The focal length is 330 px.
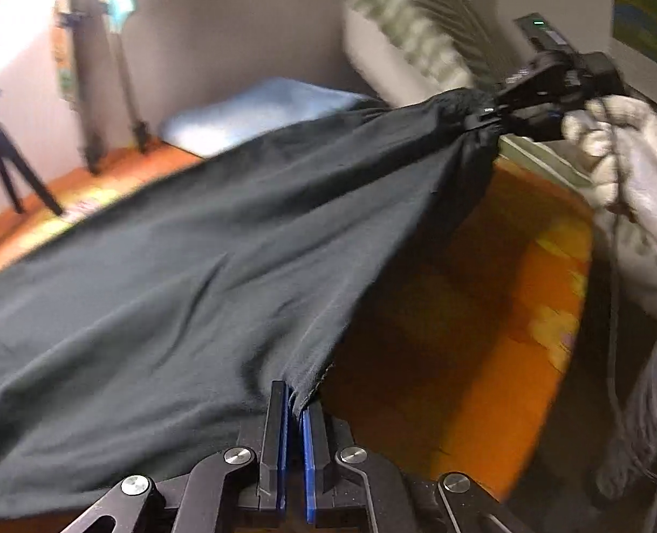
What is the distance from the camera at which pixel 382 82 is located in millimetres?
600

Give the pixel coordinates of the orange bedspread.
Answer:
[489, 291]

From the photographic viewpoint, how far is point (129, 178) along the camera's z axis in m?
0.391

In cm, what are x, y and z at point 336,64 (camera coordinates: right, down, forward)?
(3.2, -50.4, 71.9)

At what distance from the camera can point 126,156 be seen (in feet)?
1.481

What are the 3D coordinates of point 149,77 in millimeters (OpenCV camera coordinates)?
(-300, -347, 458)

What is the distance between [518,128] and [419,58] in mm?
416

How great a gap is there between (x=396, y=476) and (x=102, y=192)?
0.465 m

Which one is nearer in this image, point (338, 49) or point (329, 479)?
point (329, 479)

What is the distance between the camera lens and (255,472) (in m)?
0.065

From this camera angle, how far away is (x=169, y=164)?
15.84 inches

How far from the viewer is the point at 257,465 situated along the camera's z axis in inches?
2.64

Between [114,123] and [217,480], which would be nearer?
[217,480]

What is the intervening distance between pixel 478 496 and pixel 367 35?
73.9cm

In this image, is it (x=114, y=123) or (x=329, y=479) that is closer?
(x=329, y=479)

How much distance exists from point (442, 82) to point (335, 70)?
0.304m

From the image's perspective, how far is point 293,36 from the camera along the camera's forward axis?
607mm

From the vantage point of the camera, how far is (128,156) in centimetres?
44.8
